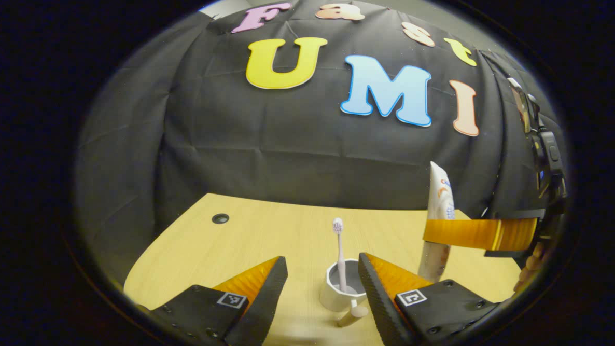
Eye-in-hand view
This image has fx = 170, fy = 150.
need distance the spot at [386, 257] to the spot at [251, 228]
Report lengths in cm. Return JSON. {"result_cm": 36.8}
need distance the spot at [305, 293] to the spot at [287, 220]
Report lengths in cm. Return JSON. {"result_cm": 26.4}
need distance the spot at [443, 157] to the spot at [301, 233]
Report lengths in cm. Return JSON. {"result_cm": 68.4}
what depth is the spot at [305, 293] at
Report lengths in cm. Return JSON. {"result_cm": 23.7}
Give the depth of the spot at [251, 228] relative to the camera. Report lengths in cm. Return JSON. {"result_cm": 42.0}
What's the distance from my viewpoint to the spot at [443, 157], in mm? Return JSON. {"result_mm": 552}
